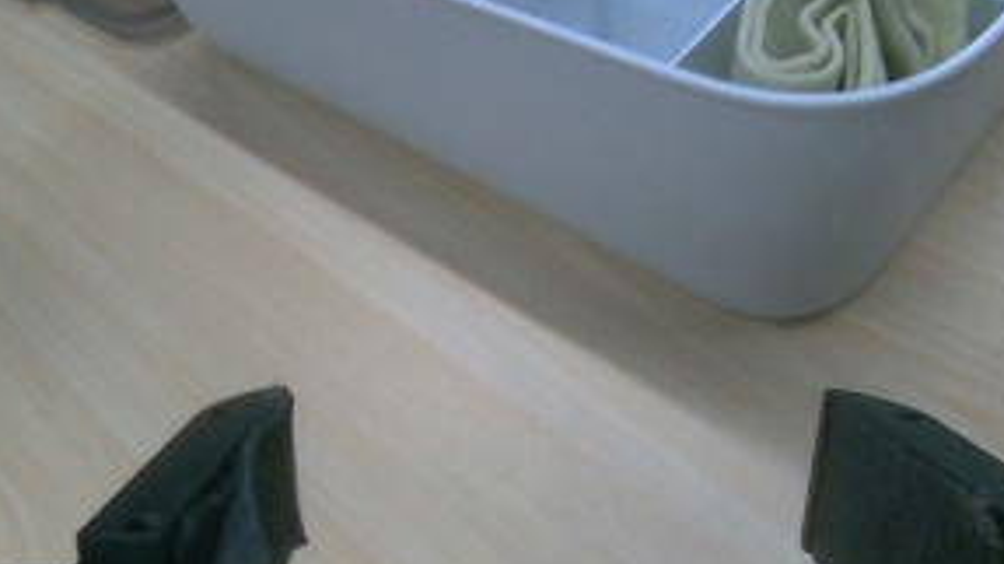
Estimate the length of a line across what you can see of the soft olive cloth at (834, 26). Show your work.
Actual span ≈ 4.9 cm
Edge pixels: (739, 26), (967, 26)
Span in pixels = 967 - 739 = 228 px
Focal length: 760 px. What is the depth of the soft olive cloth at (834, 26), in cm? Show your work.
Distance from the camera = focal length * actual span / span in pixels = 760 * 4.9 / 228 = 16.3 cm
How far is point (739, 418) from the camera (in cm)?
19.0
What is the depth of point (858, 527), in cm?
9.0
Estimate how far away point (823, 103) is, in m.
0.136
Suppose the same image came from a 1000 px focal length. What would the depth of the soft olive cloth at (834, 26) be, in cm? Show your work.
Distance from the camera = focal length * actual span / span in pixels = 1000 * 4.9 / 228 = 21.5 cm
